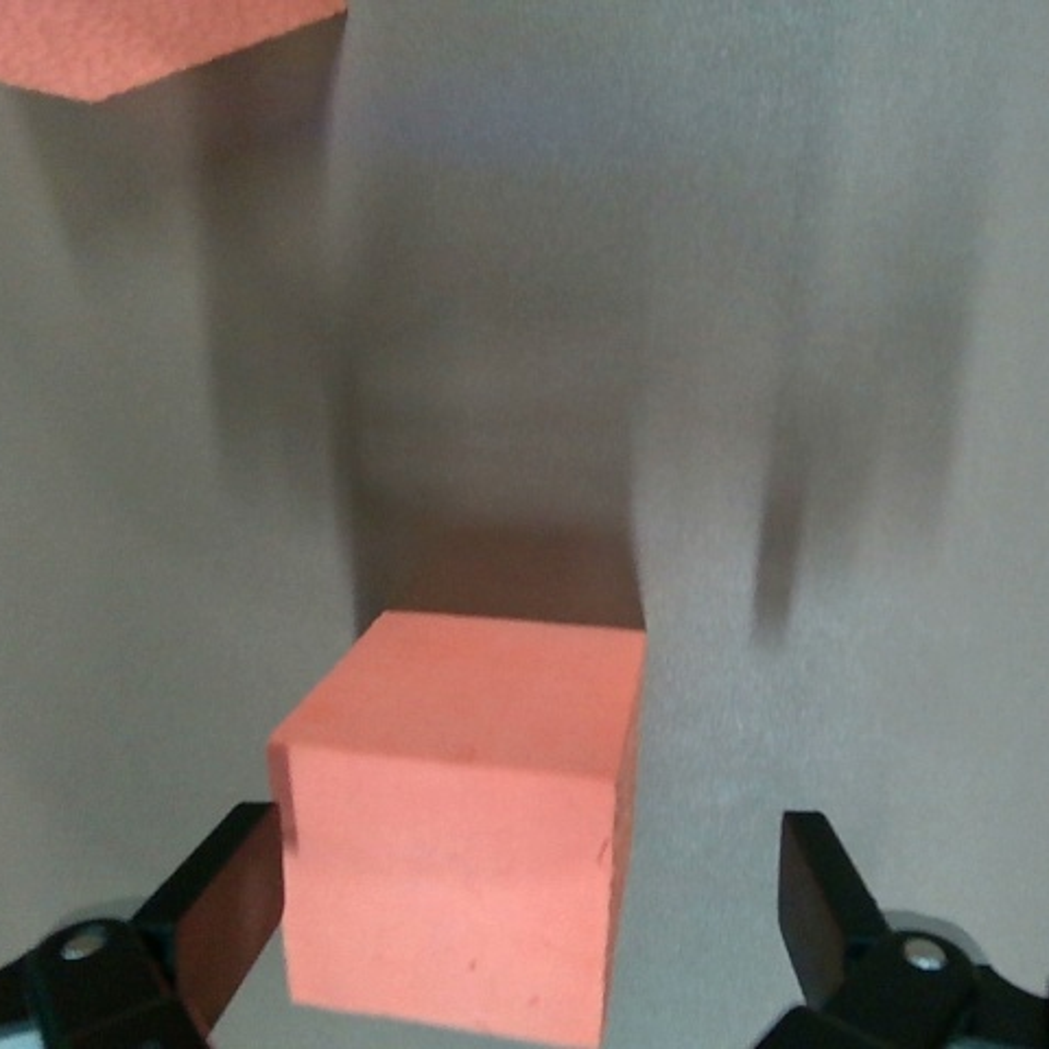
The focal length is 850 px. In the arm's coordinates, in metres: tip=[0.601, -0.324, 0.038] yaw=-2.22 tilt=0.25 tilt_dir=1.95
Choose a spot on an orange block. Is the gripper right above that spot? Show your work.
Orange block: at (460, 842)
Where the gripper would land: (532, 854)
Offset right in the picture ≈ -0.008 m
Offset up in the picture ≈ 0.015 m
Picture right, in the arm's axes = (cos(yaw), sin(yaw)) = (cos(-2.22), sin(-2.22)) = (-0.605, -0.797)
Picture up, in the arm's axes = (-sin(yaw), cos(yaw)) = (0.797, -0.605)
Move = offset right × picture right + offset up × picture up = -0.008 × (-0.605, -0.797) + 0.015 × (0.797, -0.605) = (0.017, -0.003) m
Goal = tip + move = (0.601, -0.324) + (0.017, -0.003) = (0.618, -0.327) m
Length of the move = √(0.017² + (-0.003)²) = 0.017 m
Lined up (within 0.02 m)? 0.017 < 0.02, so yes
